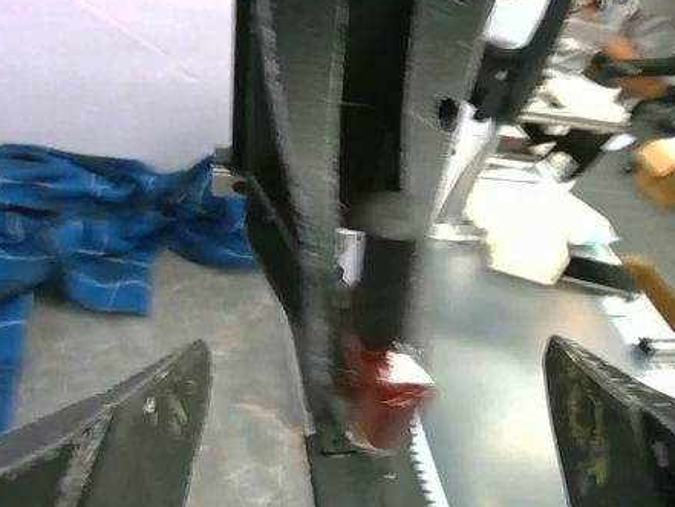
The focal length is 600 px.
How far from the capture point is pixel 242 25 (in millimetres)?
183

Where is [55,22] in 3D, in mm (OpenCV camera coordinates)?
(-303, -249, 677)

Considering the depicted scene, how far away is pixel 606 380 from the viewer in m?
0.109

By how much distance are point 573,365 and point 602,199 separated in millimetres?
2983

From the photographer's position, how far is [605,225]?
0.999 metres

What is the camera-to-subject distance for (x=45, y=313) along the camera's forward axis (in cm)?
66.2

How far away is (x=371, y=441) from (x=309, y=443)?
48.0cm

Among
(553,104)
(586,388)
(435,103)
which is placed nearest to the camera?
(586,388)

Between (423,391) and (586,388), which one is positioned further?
(423,391)

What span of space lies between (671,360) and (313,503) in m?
0.573

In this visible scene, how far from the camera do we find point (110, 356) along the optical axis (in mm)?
638

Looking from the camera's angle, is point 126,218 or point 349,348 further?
point 126,218

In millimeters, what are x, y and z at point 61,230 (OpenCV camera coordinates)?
(-295, -24, 667)

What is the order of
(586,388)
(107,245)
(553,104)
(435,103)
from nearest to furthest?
(586,388)
(435,103)
(107,245)
(553,104)

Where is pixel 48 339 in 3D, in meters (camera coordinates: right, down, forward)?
(-0.298, 0.089, 0.637)

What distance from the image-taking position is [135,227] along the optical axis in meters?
0.748

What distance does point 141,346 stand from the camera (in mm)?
655

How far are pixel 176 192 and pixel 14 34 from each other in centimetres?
23.3

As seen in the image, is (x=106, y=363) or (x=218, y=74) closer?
(x=106, y=363)

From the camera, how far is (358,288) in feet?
0.464

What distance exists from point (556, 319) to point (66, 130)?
693 millimetres

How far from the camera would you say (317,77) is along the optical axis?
0.514ft

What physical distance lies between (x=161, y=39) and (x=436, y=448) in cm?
55.5
